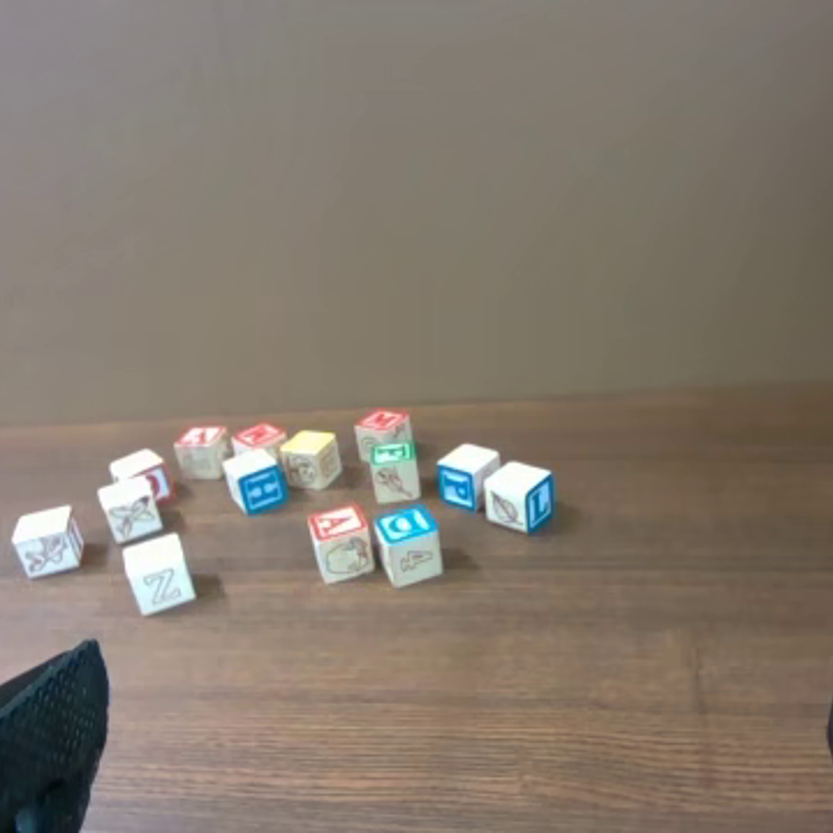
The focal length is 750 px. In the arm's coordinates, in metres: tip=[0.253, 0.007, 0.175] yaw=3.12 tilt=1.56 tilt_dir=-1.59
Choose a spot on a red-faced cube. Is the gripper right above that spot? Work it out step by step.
Red-faced cube: pixel (387, 429)
Where the gripper would land: below the image
Error right in the image ≈ -0.078 m
Error up in the image ≈ 0.412 m
Image right, in the arm's axes = (cos(yaw), sin(yaw)) = (cos(3.12), sin(3.12)) = (-1.000, 0.022)
Image up, in the arm's axes = (-sin(yaw), cos(yaw)) = (-0.022, -1.000)
Move = error right × image right + error up × image up = -0.078 × (-1.000, 0.022) + 0.412 × (-0.022, -1.000) = (0.069, -0.414) m
New position = tip + move = (0.253, 0.007) + (0.069, -0.414) = (0.322, -0.407) m
Distance to move = √(0.069² + (-0.414)²) = 0.420 m
Lined up (within 0.02 m)? 0.420 ≥ 0.02, so no
